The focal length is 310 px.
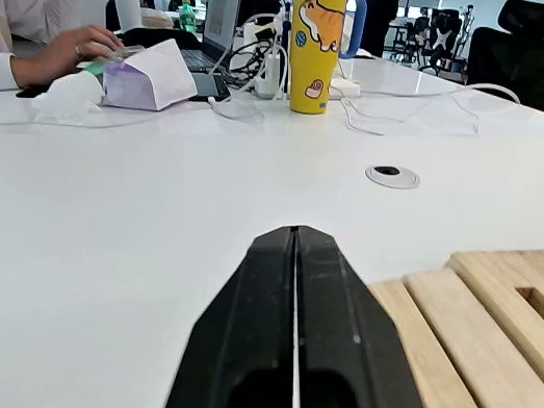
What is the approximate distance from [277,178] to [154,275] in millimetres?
166

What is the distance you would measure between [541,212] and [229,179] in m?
0.306

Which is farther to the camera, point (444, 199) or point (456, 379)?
point (444, 199)

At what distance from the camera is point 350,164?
36.9cm

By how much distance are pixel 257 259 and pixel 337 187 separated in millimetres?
251

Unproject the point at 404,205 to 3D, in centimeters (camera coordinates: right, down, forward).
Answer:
(12.5, 0.2, 29.1)

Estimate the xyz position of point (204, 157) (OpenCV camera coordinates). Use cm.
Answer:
(-7.7, -5.3, 36.8)

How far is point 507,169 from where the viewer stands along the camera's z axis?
382 mm

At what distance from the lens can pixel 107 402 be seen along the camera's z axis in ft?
0.447

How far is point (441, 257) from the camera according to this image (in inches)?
8.89

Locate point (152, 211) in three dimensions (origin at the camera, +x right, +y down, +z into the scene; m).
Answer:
(-0.098, 0.007, 0.266)

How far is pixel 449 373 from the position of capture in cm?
12.7

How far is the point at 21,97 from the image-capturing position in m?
0.545

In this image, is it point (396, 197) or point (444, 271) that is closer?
point (444, 271)

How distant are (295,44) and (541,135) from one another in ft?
1.451

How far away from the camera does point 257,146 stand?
0.410 metres

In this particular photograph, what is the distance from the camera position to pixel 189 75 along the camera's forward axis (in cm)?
57.8

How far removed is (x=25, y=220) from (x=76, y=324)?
12.6cm

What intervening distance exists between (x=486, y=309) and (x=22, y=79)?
0.750 metres

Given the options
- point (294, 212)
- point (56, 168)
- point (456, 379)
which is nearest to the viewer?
point (456, 379)

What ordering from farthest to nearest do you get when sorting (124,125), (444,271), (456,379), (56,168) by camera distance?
(124,125)
(56,168)
(444,271)
(456,379)

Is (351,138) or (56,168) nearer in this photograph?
(56,168)

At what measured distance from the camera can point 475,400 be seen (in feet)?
0.394
